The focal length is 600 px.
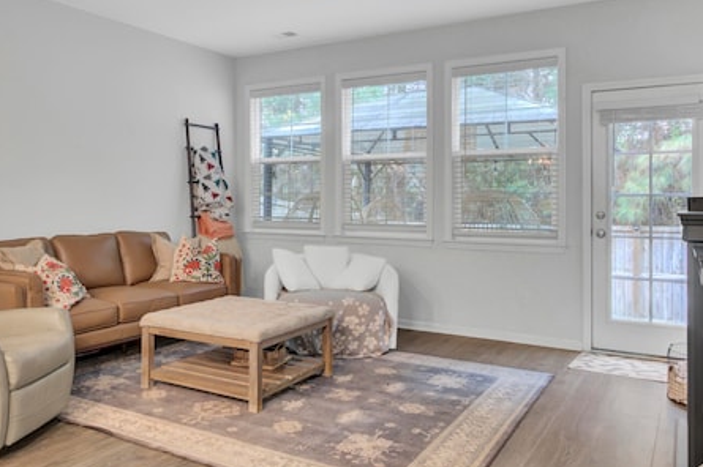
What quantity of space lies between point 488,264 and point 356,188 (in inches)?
57.3

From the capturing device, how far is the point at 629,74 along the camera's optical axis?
456 cm

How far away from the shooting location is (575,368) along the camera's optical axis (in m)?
4.28

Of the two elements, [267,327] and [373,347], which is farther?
[373,347]

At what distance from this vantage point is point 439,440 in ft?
9.59

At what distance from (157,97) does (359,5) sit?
81.8 inches

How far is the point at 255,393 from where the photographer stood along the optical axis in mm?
3186

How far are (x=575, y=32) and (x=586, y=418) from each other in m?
2.95

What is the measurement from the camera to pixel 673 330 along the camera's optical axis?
4.50 meters

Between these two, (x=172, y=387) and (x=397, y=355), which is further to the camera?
(x=397, y=355)

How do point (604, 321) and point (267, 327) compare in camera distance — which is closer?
point (267, 327)

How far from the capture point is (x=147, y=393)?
3480mm

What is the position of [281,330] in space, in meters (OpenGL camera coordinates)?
(-0.39, -0.54, -3.33)

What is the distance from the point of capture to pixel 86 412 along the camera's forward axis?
3.16 metres

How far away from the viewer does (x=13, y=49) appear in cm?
424

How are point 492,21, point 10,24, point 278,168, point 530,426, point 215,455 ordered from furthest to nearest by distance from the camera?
point 278,168 > point 492,21 > point 10,24 > point 530,426 > point 215,455

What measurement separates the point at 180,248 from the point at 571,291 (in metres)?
3.16

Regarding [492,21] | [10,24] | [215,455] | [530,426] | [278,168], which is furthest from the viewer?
[278,168]

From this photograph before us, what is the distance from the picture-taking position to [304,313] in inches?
143

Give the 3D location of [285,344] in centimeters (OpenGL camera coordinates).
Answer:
(-45, -74, -401)

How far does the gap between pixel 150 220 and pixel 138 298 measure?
4.63 ft

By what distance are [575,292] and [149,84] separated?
4045 mm

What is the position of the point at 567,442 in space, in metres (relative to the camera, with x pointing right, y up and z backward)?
(1.03, -1.00, -2.99)
